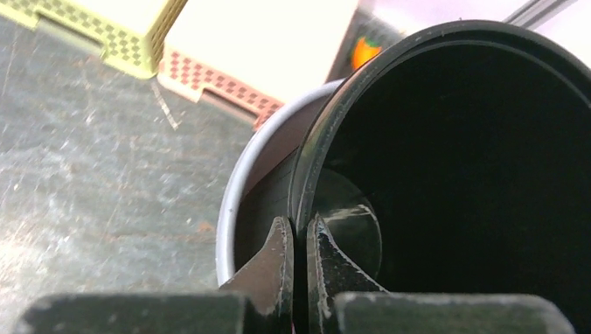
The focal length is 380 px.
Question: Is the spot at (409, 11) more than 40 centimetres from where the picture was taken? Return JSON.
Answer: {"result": true}

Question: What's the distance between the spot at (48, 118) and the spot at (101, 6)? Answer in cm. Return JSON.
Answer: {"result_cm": 15}

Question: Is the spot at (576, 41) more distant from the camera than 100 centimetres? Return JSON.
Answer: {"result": false}

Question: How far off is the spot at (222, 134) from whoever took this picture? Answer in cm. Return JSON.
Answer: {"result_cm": 52}

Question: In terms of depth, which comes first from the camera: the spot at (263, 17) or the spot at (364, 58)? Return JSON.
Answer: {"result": "spot at (263, 17)"}

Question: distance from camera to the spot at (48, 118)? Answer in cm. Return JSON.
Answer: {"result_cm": 46}

